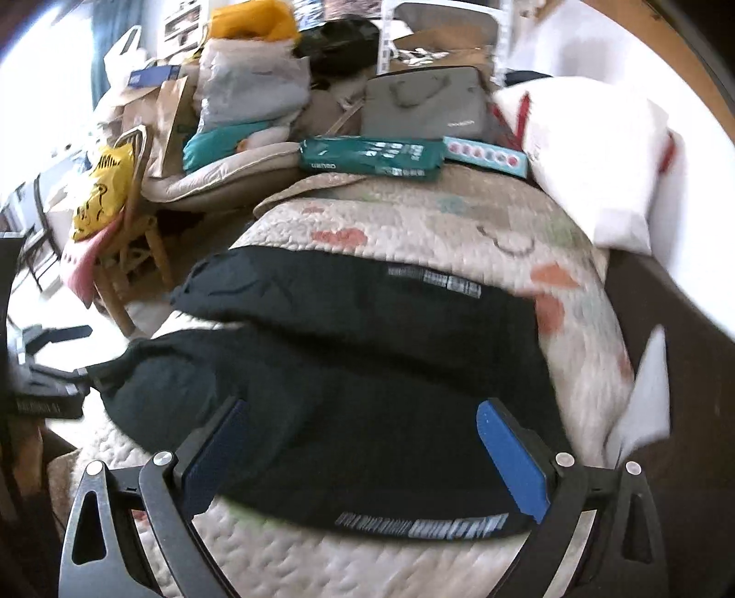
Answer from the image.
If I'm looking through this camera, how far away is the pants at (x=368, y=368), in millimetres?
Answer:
Looks like 272mm.
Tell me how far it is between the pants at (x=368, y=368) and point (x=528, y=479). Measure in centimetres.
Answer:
My estimate is 21.2cm.
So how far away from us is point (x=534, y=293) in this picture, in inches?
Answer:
Approximately 13.8in.
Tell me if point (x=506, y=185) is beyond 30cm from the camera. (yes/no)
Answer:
Yes.
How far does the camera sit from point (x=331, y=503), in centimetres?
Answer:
18.4cm or so.
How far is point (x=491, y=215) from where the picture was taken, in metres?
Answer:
About 0.523m from the camera.
